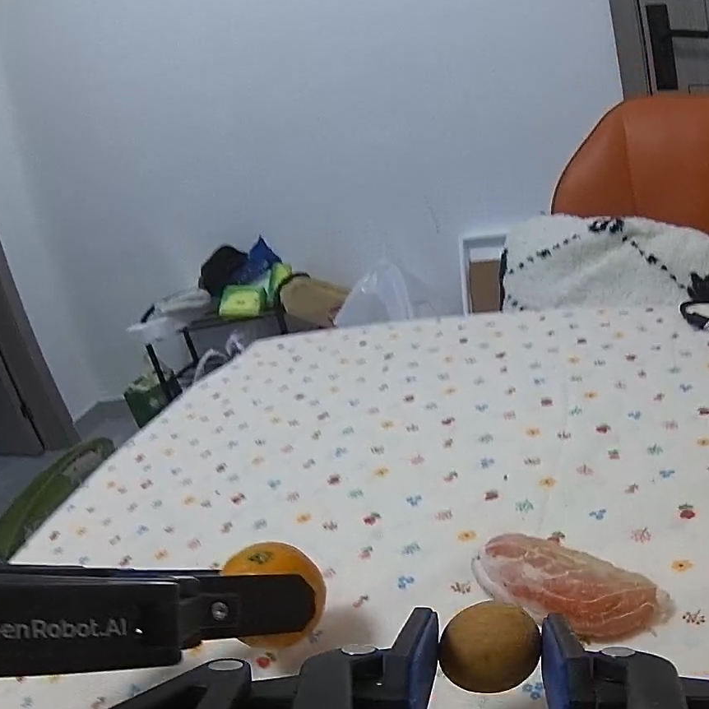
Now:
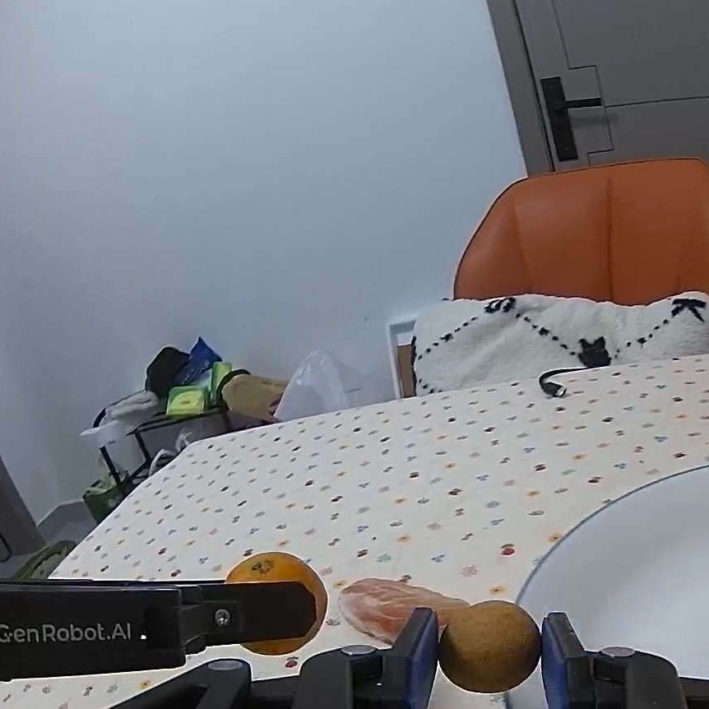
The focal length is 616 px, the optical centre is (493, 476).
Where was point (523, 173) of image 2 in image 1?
[621, 96]
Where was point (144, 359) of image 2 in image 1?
[199, 258]
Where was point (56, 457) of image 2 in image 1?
[99, 354]
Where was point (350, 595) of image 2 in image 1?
[497, 559]
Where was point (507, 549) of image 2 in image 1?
[686, 510]
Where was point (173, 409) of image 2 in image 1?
[226, 308]
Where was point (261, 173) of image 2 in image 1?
[339, 73]
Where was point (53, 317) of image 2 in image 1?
[106, 210]
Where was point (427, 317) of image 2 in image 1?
[520, 231]
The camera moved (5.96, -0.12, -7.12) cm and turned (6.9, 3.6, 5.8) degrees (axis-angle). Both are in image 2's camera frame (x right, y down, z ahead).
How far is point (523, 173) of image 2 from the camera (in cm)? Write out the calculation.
Same point in image 1: (621, 96)
Lens distortion: too large to triangulate
Estimated depth ≈ 153.2 cm
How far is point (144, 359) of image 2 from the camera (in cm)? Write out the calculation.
Same point in image 1: (199, 258)
Lens distortion: too large to triangulate
Estimated depth ≈ 193.7 cm
